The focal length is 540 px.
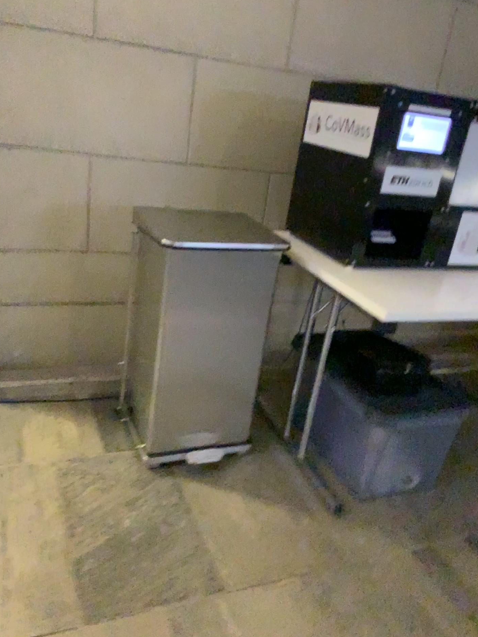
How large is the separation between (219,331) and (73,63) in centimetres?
110

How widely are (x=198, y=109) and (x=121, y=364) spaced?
3.47 ft

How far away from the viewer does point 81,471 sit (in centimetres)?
169

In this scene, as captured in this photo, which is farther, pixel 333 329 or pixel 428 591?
pixel 333 329

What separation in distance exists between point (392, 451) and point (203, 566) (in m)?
0.68

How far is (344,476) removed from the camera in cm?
176

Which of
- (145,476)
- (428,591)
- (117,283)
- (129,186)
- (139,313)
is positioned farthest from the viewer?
(117,283)

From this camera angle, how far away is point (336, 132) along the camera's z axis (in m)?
1.63

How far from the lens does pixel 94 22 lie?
1.85 m

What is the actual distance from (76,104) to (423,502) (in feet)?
6.04

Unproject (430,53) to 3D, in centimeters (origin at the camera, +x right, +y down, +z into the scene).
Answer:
(84, -116, 236)

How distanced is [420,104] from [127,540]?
1447mm

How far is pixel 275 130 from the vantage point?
2.25 metres

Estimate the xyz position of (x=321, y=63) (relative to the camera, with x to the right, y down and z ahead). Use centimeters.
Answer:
(34, -104, 220)

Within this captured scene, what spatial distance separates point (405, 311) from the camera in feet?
4.63

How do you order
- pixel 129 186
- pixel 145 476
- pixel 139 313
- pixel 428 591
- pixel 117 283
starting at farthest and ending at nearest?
pixel 117 283 → pixel 129 186 → pixel 139 313 → pixel 145 476 → pixel 428 591

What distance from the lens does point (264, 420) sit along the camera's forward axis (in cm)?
216

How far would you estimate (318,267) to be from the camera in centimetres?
161

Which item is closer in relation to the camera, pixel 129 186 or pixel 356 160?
pixel 356 160

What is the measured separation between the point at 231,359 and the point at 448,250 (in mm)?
767

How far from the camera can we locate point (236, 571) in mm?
1435

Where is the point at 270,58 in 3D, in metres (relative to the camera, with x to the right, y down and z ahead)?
(0.12, -1.03, 2.12)

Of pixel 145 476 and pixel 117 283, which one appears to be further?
pixel 117 283
